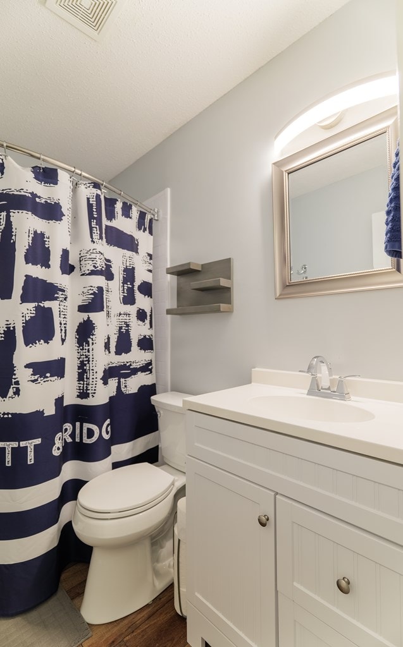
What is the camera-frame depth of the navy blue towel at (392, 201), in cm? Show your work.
Opposite edges: (397, 142), (397, 259)
True span parallel to the image plane ≈ 35.6 cm
Span in pixels = 259 - 142 = 117 px
Focal length ≈ 310 px
Depth = focal length × true span / span in pixels = 310 × 35.6 / 117 = 94.3 cm
